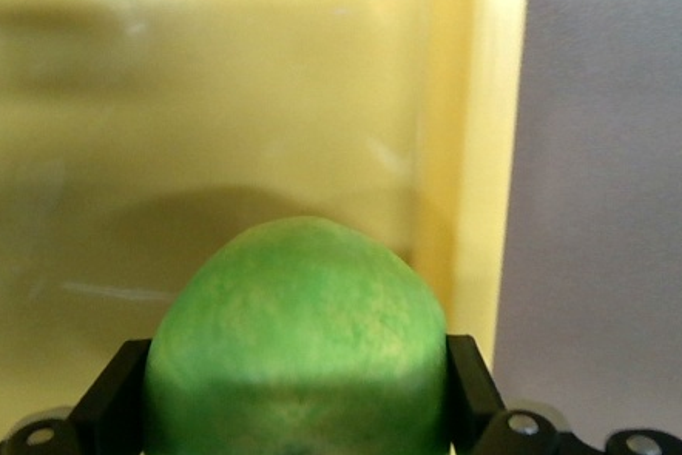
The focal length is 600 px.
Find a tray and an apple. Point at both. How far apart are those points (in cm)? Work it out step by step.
Tray: at (116, 60), depth ≈ 19.3 cm
Apple: at (295, 377), depth ≈ 12.3 cm
Gap in the image plane ≈ 9.8 cm
Depth gap = 19.3 - 12.3 = 7.0 cm
Straight-line distance = sqrt(gap in the image plane^2 + depth gap^2) = sqrt(9.8^2 + 7.0^2) = 12.0 cm
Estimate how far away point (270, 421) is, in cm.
12.1
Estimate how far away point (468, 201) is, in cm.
17.0
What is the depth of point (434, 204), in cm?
18.8
